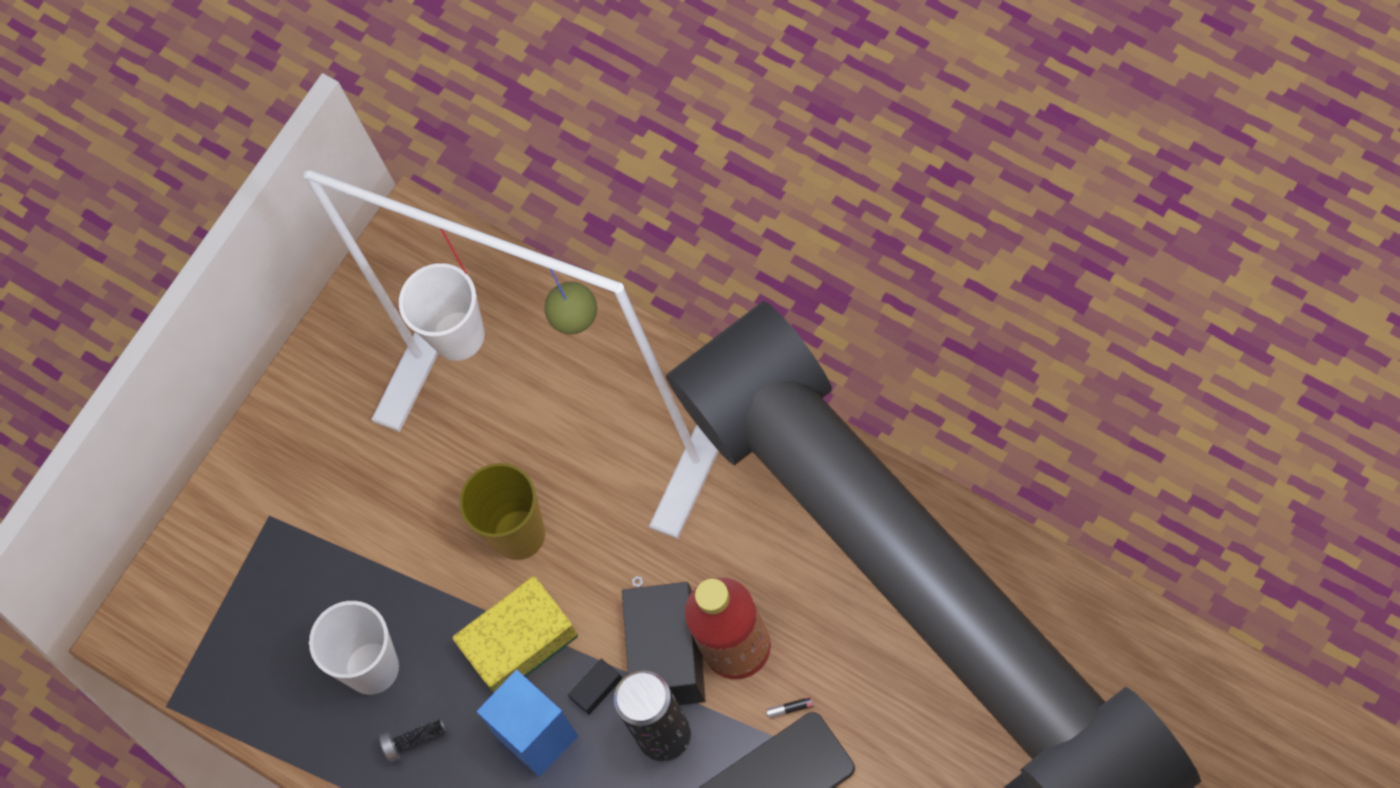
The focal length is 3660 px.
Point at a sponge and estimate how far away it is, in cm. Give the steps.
Position in the image: (516, 634)
Endpoints: (474, 667), (556, 605)
Size in pixels = sqrt((556 - 474)^2 + (667 - 605)^2) = 103 px
Actual size ≈ 9.9 cm
Depth = focal length * actual size / size in pixels = 3660 * 9.9 / 103 = 351.8 cm
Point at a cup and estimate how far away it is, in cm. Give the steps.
Position in the image: (355, 647)
Endpoints: (336, 604), (367, 693)
Size in pixels = sqrt((367 - 336)^2 + (693 - 604)^2) = 94 px
Actual size ≈ 9.1 cm
Depth = focal length * actual size / size in pixels = 3660 * 9.1 / 94 = 354.3 cm
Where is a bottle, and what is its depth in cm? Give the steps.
Position in the image: (728, 628)
Endpoints: (696, 642), (758, 614)
Size in pixels = sqrt((758 - 696)^2 + (642 - 614)^2) = 68 px
Actual size ≈ 6.4 cm
Depth = focal length * actual size / size in pixels = 3660 * 6.4 / 68 = 344.5 cm
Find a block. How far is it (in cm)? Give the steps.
Position in the image: (528, 723)
Endpoints: (506, 746), (549, 700)
Size in pixels = sqrt((549 - 506)^2 + (746 - 700)^2) = 63 px
Actual size ≈ 5.9 cm
Depth = focal length * actual size / size in pixels = 3660 * 5.9 / 63 = 342.8 cm
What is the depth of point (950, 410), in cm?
455.3
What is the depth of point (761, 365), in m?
3.15
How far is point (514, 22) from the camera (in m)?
4.85
